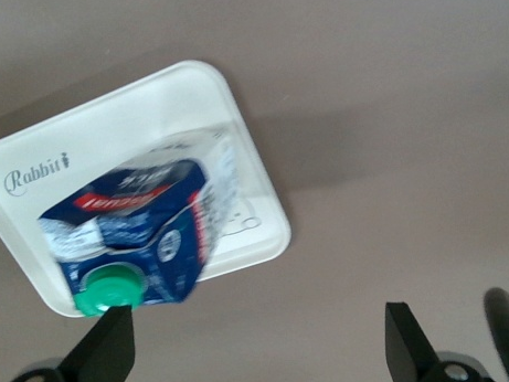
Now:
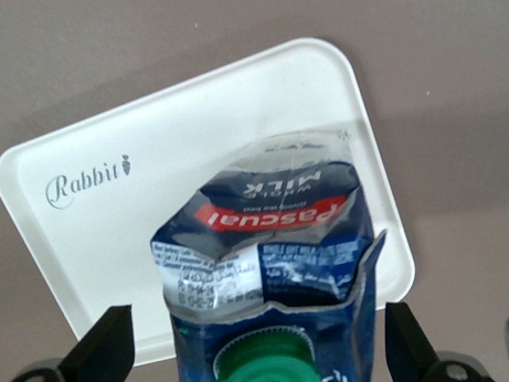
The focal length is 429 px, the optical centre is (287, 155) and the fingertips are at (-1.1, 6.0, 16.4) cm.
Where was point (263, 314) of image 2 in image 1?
[102, 255]
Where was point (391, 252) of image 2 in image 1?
[272, 217]
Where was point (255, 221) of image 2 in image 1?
[115, 203]
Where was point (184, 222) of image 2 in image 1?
[65, 206]
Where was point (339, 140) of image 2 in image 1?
[211, 138]
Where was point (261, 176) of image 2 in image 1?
[137, 171]
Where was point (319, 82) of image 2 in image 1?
[203, 92]
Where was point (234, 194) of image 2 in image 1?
[113, 185]
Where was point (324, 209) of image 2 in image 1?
[156, 193]
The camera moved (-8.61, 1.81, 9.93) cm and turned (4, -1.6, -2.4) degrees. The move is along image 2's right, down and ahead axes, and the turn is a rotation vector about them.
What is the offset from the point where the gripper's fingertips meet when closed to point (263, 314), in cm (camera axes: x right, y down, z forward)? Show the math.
Match in image 1: (102, 255)
Lens distortion: small
With the camera's turn undone = (102, 255) rotated by (-4, 1.6, 2.4) degrees = (108, 278)
Disparity in x = 108 - 263 = -155 px
Pixels from centre = 108 - 287 = -179 px
Depth = (focal length · move right - pixels from centre · move ahead) / disparity = (429 · (-8.61) - (-179) · 9.93) / (-155) = (-3693.69 - (-1777.47)) / (-155) = -1916.22 / (-155) = 12.4 cm
Right of the camera = (x - centre x) · depth / focal length = (263 - 287) · 12.4 / 429 = -0.7 cm
Down from the camera = (y - centre y) · depth / focal length = (314 - 155) · 12.4 / 429 = 4.6 cm
From the fingertips = (right, down, depth) - fingertips = (-0.7, 4.6, 12.4) - (-1.1, 6.0, 16.4) = (0.4, -1.4, -4.0) cm
Between the fingers? no
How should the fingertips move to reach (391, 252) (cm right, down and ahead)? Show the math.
Match in image 1: (272, 217)
Lens distortion: small
With the camera's turn undone = (272, 217) rotated by (-4, 1.6, 2.4) degrees = (281, 247)
Disparity in x = 281 - 391 = -110 px
Pixels from centre = 281 - 287 = -6 px
Depth = (focal length · move right - pixels from centre · move ahead) / disparity = (429 · (-8.61) - (-6) · 9.93) / (-110) = (-3693.69 - (-59.58)) / (-110) = -3634.11 / (-110) = 33.0 cm
Right of the camera = (x - centre x) · depth / focal length = (391 - 287) · 33.0 / 429 = 8.0 cm
Down from the camera = (y - centre y) · depth / focal length = (252 - 155) · 33.0 / 429 = 7.5 cm
From the fingertips = (right, down, depth) - fingertips = (8.0, 7.5, 33.0) - (-1.1, 6.0, 16.4) = (9.1, 1.5, 16.6) cm
Between the fingers? no
